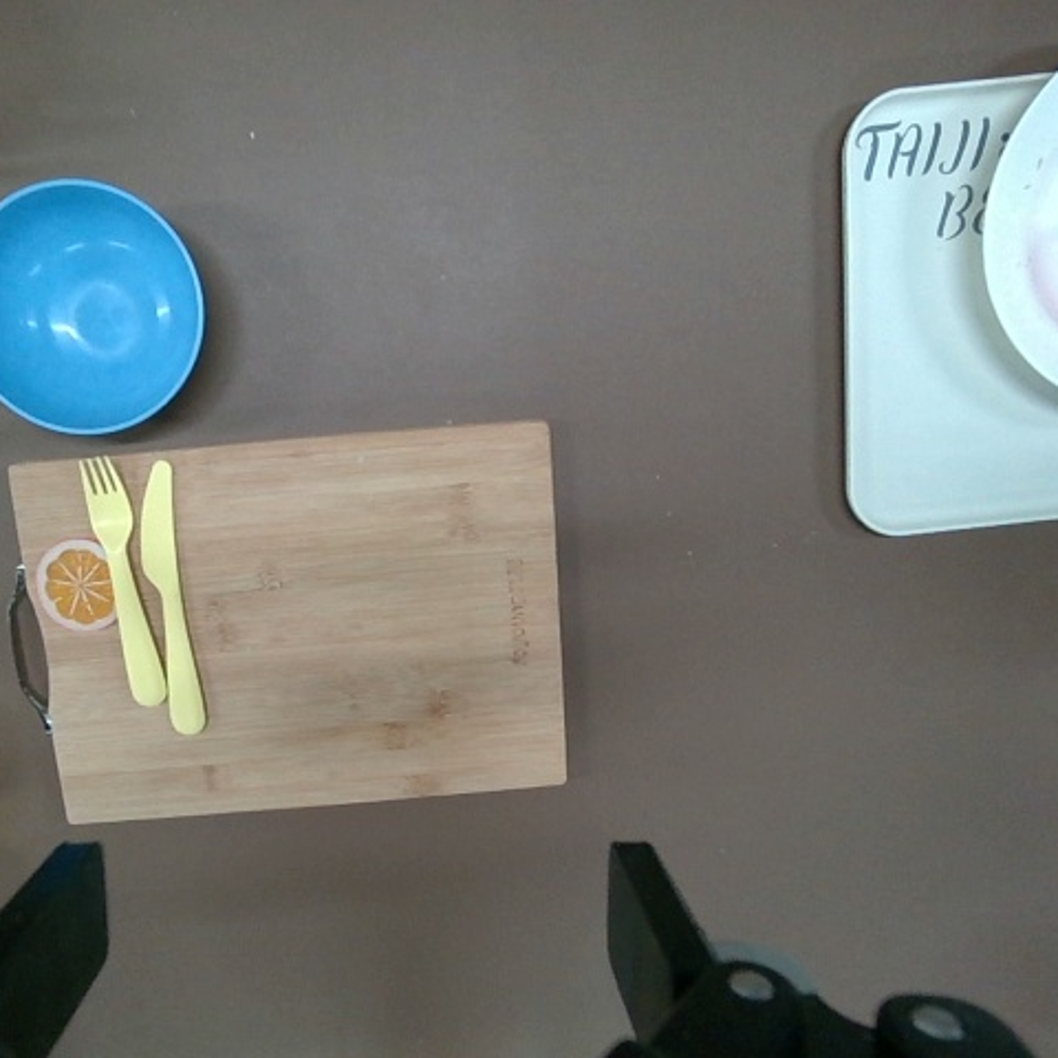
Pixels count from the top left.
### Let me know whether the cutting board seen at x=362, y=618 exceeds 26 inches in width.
No

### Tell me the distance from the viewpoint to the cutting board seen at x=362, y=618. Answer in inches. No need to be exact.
Approx. 21 inches

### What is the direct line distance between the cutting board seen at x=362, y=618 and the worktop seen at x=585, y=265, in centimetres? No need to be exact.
Approx. 26 centimetres

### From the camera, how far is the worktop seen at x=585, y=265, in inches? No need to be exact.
Approx. 20 inches

